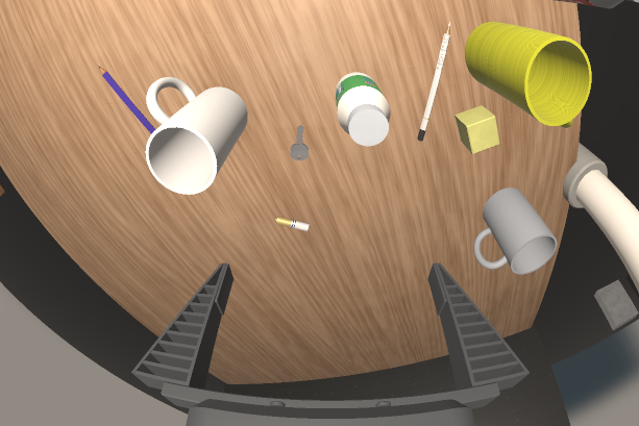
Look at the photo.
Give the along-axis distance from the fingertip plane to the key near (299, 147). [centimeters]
around 20.8 cm
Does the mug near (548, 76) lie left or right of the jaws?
right
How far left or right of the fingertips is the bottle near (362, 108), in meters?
right: 0.023 m
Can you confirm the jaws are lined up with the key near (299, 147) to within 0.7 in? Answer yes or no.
no
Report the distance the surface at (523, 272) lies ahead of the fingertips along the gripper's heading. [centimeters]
around 11.7 cm
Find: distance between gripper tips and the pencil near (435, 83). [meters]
around 0.238 m
